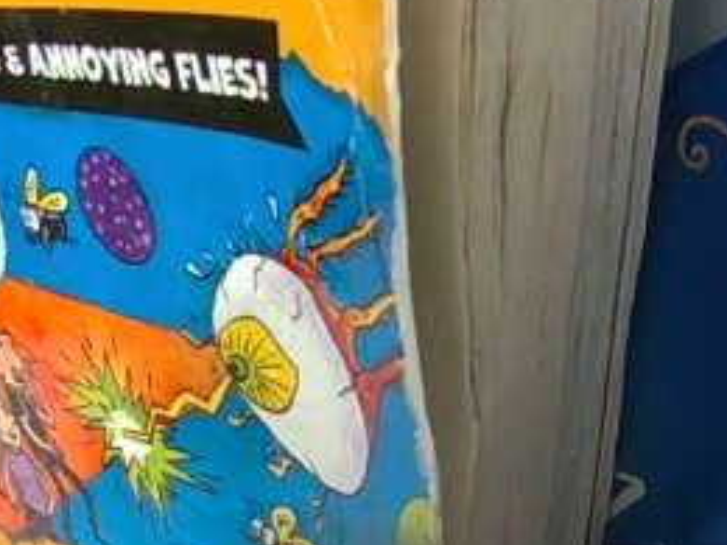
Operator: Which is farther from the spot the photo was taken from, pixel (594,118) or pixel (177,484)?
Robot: Pixel (177,484) is the farther one.
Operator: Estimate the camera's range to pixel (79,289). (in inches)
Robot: Close to 5.7 inches.
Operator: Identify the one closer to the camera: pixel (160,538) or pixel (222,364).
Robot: Pixel (222,364), by the look of it.
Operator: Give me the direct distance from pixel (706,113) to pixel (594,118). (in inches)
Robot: Close to 0.6 inches.
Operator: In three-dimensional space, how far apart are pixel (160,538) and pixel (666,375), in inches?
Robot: Looks like 2.7 inches.
